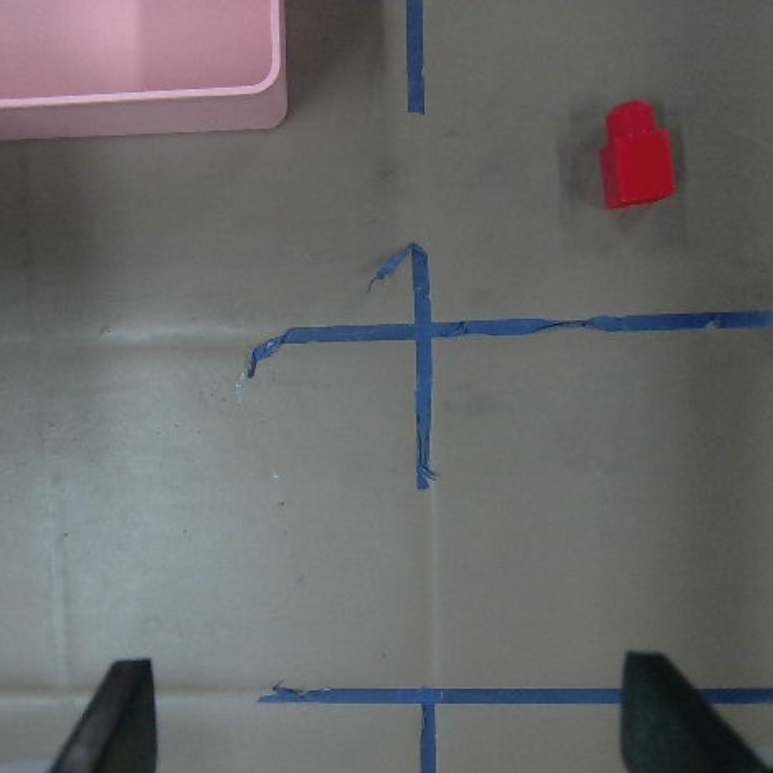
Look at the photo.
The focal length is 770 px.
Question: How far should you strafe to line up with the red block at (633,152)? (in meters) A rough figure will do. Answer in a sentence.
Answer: The TCP must translate sideways to align with the red block at (633,152), by 0.16 m right.

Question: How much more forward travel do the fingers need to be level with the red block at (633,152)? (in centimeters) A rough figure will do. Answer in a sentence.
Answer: Projected onto the approach axis, the distance from the fingertips to the red block at (633,152) comes to 30 cm.

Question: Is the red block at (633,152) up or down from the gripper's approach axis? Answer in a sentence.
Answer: In the gripper frame, the vertical direction toward the red block at (633,152) is up.

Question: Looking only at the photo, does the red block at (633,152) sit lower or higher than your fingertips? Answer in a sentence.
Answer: In the photo, the red block at (633,152) appears higher than the fingertips.

